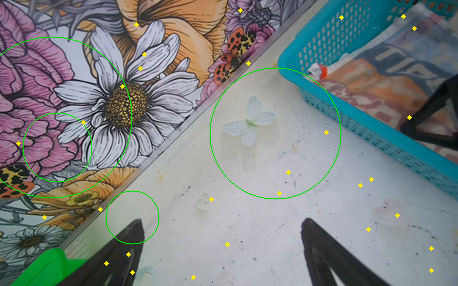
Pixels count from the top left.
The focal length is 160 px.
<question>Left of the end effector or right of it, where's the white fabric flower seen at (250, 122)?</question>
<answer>right</answer>
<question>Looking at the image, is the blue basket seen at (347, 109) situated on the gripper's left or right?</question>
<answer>right</answer>
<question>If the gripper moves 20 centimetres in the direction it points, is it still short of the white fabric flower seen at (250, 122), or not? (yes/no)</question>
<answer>yes</answer>
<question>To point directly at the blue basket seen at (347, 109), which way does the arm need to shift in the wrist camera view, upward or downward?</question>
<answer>up</answer>
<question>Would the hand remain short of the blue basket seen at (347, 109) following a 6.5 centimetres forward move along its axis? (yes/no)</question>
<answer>yes</answer>
